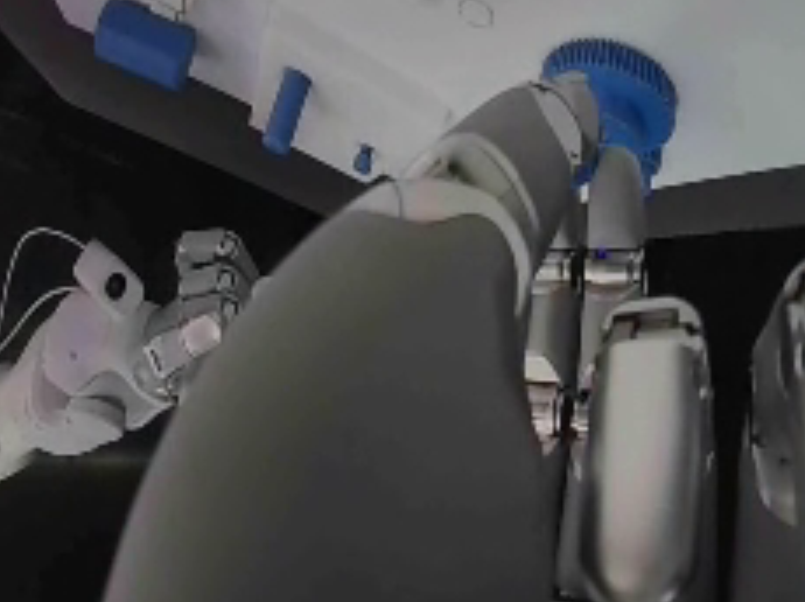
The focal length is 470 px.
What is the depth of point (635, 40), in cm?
15.3
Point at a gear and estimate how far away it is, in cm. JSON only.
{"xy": [610, 106], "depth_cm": 16.6}
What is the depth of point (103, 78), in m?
0.372
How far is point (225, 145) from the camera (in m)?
0.475
